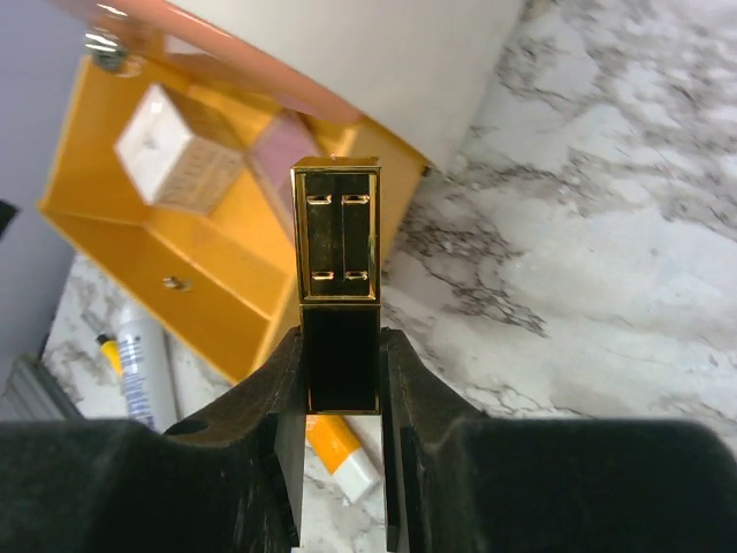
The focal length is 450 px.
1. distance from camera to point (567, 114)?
About 29.7 cm.
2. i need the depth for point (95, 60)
19.0 cm or so.
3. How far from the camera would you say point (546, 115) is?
Looks like 30.3 cm.
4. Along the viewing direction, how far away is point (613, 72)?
Around 28.4 cm.
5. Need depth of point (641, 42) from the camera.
Point (641, 42) sits about 27.7 cm away.
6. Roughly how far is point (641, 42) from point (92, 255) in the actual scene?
I get 35.8 cm.
